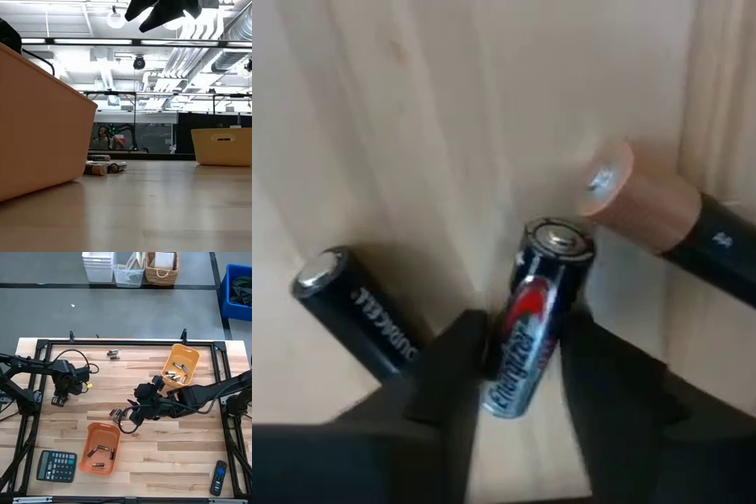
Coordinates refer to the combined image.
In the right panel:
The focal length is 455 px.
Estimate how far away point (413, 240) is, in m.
0.086
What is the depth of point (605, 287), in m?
0.093
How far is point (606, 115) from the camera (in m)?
0.072
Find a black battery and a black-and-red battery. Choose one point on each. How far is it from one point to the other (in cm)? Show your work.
Black battery: at (364, 315), depth ≈ 8.7 cm
Black-and-red battery: at (532, 325), depth ≈ 8.7 cm
Difference across the image ≈ 3.2 cm
Depth difference = 8.7 - 8.7 = 0.0 cm
Distance = √(difference across the image² + depth difference²) = √(3.2² + 0.0²) = 3.2 cm
